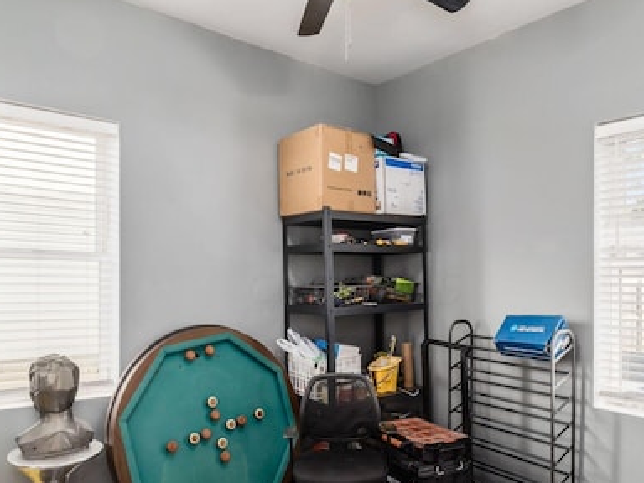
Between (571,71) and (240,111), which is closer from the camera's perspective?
(571,71)

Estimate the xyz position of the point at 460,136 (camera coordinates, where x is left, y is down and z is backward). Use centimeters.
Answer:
(-87, -65, -341)

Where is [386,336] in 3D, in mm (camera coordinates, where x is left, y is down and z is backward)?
(-465, 680, -3780)

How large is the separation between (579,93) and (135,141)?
7.68 feet

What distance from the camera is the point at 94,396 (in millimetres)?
2774

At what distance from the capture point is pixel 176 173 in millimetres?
3108

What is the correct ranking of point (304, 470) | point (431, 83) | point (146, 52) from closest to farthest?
point (304, 470), point (146, 52), point (431, 83)

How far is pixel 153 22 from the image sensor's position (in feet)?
10.1

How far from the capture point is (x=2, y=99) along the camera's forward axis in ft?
8.64

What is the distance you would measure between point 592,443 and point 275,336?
190 cm

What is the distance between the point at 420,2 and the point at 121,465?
275 centimetres

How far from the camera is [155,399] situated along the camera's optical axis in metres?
2.73

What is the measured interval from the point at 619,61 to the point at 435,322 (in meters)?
1.81

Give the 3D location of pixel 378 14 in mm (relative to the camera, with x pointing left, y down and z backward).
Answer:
(-313, -1220, -3028)

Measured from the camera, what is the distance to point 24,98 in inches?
106

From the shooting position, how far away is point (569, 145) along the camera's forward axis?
2.82m

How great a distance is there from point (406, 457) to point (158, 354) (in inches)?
56.1

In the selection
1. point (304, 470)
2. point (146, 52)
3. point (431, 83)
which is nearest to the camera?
point (304, 470)

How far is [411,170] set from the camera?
11.5 ft

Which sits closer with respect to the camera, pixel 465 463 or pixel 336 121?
pixel 465 463

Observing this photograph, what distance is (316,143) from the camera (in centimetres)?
315

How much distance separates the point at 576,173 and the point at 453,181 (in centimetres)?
81

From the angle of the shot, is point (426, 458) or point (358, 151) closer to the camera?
point (426, 458)
